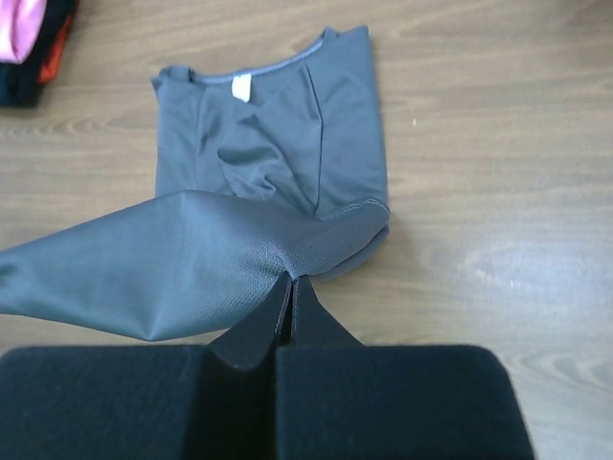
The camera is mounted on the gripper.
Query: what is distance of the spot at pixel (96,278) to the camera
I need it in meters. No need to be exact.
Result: I'd say 0.21 m.
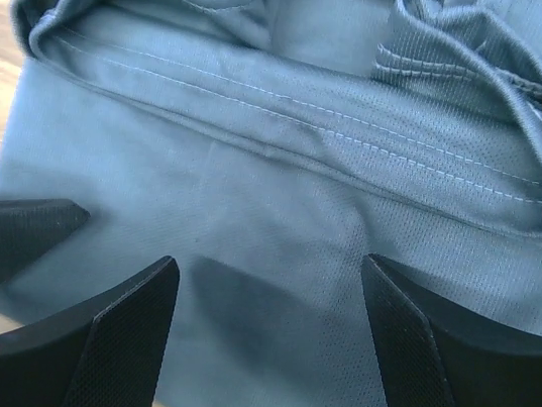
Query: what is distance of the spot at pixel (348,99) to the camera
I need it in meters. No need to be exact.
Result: I'd say 0.14 m.
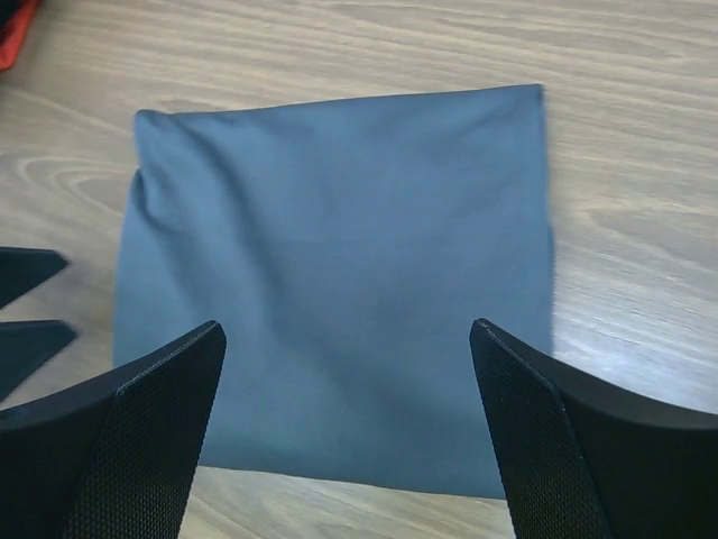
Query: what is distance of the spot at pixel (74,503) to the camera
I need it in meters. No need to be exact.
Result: I'd say 0.07 m.
